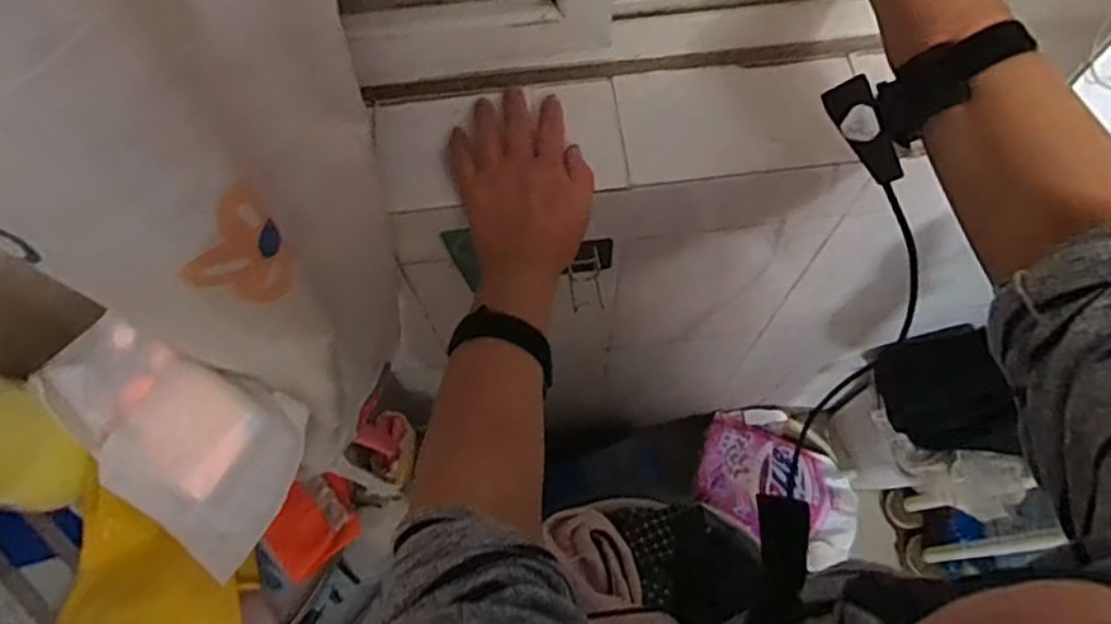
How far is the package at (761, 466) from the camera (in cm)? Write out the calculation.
Edges: (706, 432), (856, 535)
True span ≈ 32.4 cm
Span in the image = √((856 − 706)² + (535 − 432)²) = 182 px
Focal length ≈ 710 px
Depth = focal length × true span / span in the image = 710 × 32.4 / 182 = 126.4 cm
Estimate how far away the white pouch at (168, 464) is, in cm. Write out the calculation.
Edges: (67, 345), (274, 520)
True span ≈ 19.5 cm
Span in the image = √((274 − 67)² + (520 − 345)²) = 271 px
Depth = focal length × true span / span in the image = 710 × 19.5 / 271 = 51.1 cm
